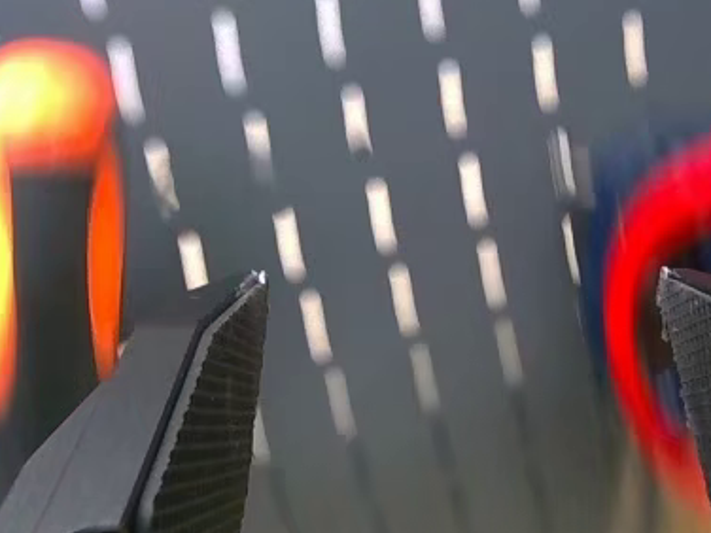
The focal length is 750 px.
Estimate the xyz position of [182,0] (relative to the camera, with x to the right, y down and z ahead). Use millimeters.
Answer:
(-35, -54, 151)

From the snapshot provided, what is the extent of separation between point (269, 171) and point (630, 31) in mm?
85

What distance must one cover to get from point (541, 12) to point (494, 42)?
0.013 metres

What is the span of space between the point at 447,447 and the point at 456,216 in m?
0.058

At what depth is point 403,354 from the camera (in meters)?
0.174

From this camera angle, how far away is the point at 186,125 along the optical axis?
0.516 ft

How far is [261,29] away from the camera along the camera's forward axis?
0.153m

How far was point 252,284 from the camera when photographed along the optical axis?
0.320 feet

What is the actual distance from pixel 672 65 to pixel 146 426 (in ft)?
0.451

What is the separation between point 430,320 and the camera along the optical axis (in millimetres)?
172

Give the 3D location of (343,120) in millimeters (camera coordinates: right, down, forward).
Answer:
(-3, -31, 158)

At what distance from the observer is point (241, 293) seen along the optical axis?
0.094 metres

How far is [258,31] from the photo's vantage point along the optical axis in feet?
0.502

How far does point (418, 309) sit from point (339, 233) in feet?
0.084

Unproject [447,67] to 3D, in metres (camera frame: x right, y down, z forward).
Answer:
(0.020, -0.043, 0.157)

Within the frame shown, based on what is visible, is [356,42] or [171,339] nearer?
[171,339]

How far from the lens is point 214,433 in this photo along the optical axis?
0.079 m

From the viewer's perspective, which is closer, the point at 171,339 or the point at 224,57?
the point at 171,339

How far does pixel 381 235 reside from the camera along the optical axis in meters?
0.166
